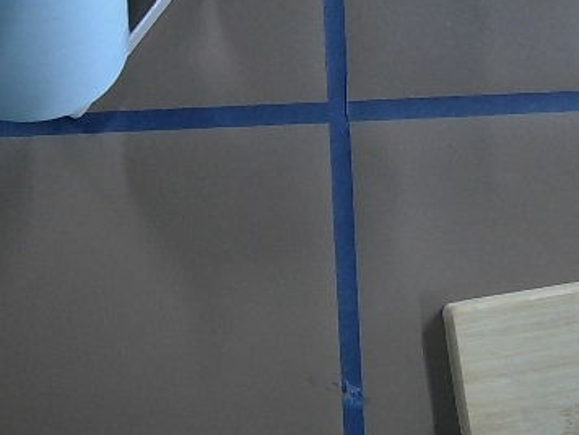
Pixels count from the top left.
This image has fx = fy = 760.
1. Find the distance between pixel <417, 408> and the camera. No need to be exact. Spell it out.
thirty-six centimetres
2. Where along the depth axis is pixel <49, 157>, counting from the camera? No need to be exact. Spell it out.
thirty-six centimetres
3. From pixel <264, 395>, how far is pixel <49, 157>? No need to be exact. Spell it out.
fifteen centimetres
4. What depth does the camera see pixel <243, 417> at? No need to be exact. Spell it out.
thirty-six centimetres
